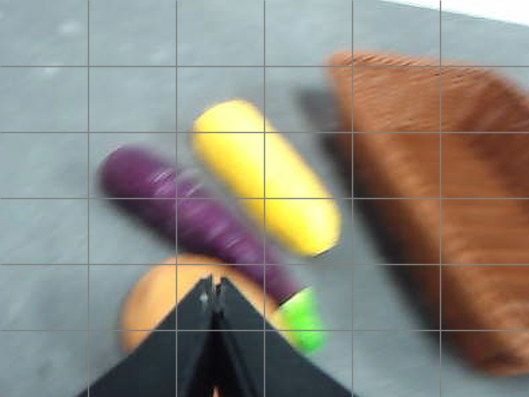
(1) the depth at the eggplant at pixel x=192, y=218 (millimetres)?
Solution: 350
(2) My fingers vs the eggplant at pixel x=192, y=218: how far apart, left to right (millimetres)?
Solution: 13 to the left
